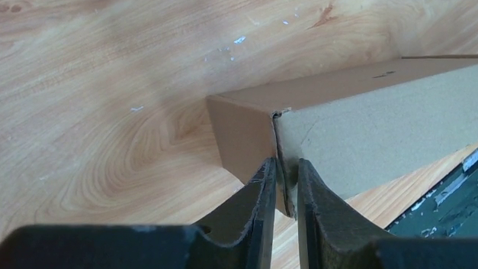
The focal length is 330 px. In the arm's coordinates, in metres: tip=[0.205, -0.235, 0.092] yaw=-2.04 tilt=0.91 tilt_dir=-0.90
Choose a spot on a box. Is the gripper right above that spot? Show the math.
Box: pixel (373, 119)
Going straight down, the gripper lands at: (285, 165)
Gap right in the picture ~ 0.048 m
Gap up in the picture ~ 0.020 m
Picture right, in the arm's axes = (cos(yaw), sin(yaw)) = (cos(-2.04), sin(-2.04)) = (-0.452, -0.892)
Picture up, in the arm's axes = (-sin(yaw), cos(yaw)) = (0.892, -0.452)
Move = gap right * picture right + gap up * picture up = 0.048 * (-0.452, -0.892) + 0.020 * (0.892, -0.452) = (-0.004, -0.052) m
Goal = tip + move = (0.205, -0.235) + (-0.004, -0.052) = (0.201, -0.287) m
Distance to move = sqrt((-0.004)**2 + (-0.052)**2) = 0.052 m
Lined up (within 0.02 m)? 0.052 >= 0.02, so no
